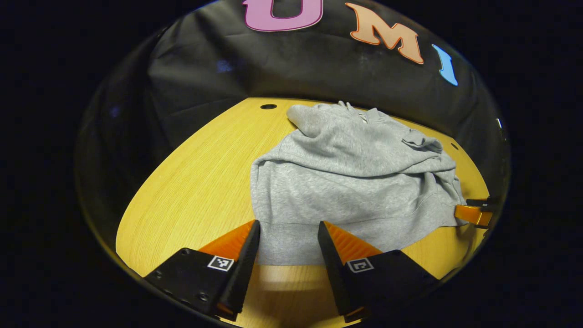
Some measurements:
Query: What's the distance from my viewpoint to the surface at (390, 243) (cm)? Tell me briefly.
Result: That's 11.0cm.
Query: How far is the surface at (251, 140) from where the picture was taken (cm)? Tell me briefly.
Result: It's about 28.2cm away.
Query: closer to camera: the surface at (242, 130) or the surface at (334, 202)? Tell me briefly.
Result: It's the surface at (334, 202).
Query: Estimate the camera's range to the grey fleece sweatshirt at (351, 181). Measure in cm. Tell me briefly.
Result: Its depth is about 19.1cm.
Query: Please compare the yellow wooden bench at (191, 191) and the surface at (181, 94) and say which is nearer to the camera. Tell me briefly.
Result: It looks like the yellow wooden bench at (191, 191) is nearer.
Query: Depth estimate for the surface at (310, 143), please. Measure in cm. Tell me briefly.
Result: Roughly 21.5cm.
